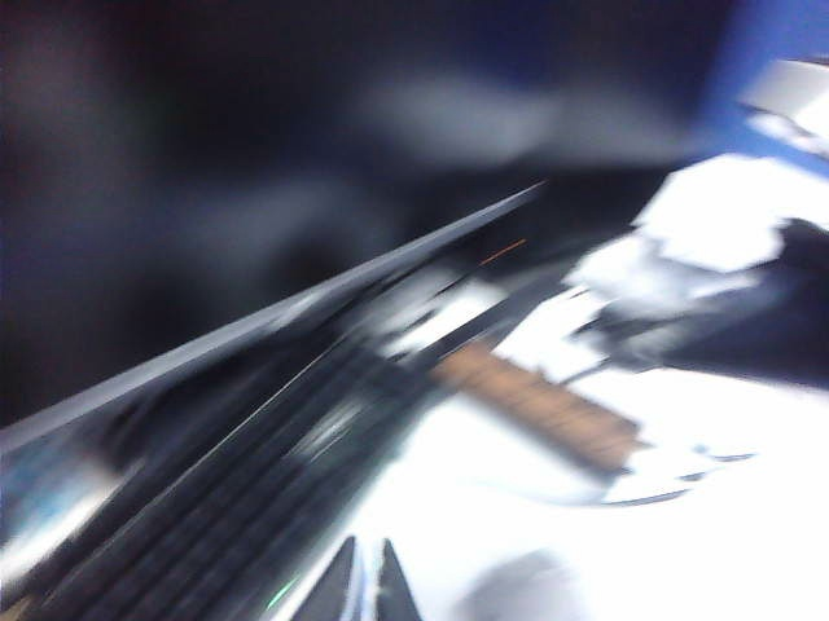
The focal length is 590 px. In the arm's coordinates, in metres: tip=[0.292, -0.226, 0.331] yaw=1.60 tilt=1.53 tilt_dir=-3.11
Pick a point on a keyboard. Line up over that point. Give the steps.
Keyboard: pixel (235, 505)
Spot straight below the gripper: below the picture
Error right in the picture: about -0.123 m
Error up in the picture: about 0.222 m
Picture right, in the arm's axes = (cos(yaw), sin(yaw)) = (cos(1.60), sin(1.60)) = (-0.029, 1.000)
Picture up, in the arm's axes = (-sin(yaw), cos(yaw)) = (-1.000, -0.029)
Move = error right * picture right + error up * picture up = -0.123 * (-0.029, 1.000) + 0.222 * (-1.000, -0.029) = (-0.218, -0.129) m
New position = tip + move = (0.292, -0.226) + (-0.218, -0.129) = (0.074, -0.355) m
Distance to move = sqrt((-0.218)^2 + (-0.129)^2) = 0.253 m
Lined up already (within 0.02 m)? 0.253 >= 0.02, so no
